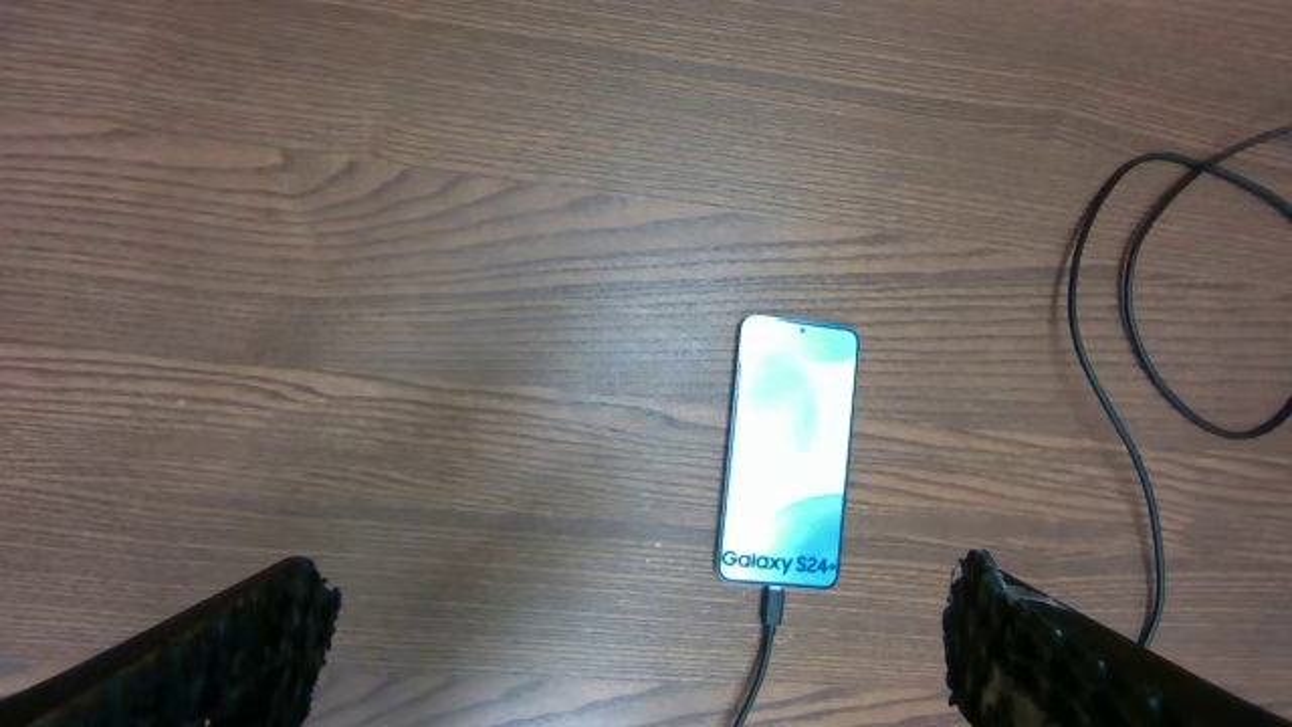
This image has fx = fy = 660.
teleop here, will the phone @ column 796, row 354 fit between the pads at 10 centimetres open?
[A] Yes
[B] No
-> [A] Yes
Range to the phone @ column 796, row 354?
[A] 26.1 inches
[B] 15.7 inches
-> [B] 15.7 inches
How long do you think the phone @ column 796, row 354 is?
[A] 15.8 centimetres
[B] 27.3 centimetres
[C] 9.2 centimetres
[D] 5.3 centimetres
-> [A] 15.8 centimetres
